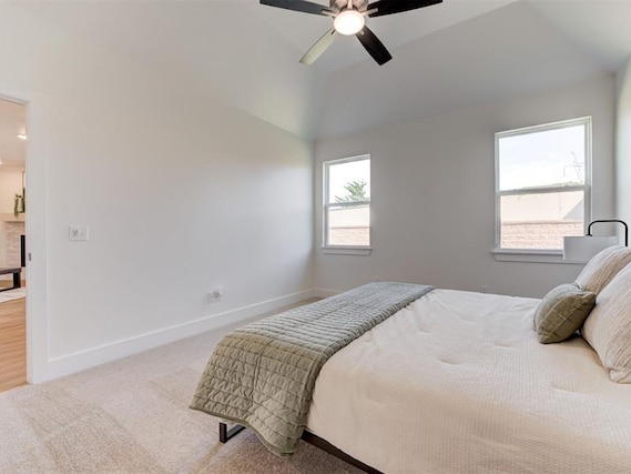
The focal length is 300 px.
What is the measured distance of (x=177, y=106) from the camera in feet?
10.1

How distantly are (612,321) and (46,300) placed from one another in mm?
3293

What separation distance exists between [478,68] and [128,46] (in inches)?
136

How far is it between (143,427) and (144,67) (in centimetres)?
292

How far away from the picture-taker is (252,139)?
3.92 m

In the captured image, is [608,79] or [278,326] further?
[608,79]

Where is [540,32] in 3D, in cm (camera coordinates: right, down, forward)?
(212, -192, 284)

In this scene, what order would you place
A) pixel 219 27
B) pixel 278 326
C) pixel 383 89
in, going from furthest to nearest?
pixel 383 89, pixel 219 27, pixel 278 326

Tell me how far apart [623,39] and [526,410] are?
332 centimetres

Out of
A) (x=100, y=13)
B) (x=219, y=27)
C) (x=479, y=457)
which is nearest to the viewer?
(x=479, y=457)

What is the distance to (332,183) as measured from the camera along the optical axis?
5010 mm

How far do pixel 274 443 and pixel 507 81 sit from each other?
13.2ft

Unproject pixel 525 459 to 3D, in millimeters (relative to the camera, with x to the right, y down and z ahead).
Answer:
(583, 617, 842)

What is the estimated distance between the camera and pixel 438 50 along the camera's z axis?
10.6 feet

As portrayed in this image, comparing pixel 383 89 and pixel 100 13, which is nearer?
pixel 100 13

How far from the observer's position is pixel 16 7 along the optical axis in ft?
6.79

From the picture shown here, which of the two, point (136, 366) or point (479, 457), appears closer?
point (479, 457)

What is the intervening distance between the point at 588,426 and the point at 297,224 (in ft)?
13.4

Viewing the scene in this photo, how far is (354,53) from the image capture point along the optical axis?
3.51m

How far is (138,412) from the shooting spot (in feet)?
6.11

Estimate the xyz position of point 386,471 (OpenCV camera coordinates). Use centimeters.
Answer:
(25, 82, 106)

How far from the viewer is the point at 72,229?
7.86ft

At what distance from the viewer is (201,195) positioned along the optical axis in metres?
3.33
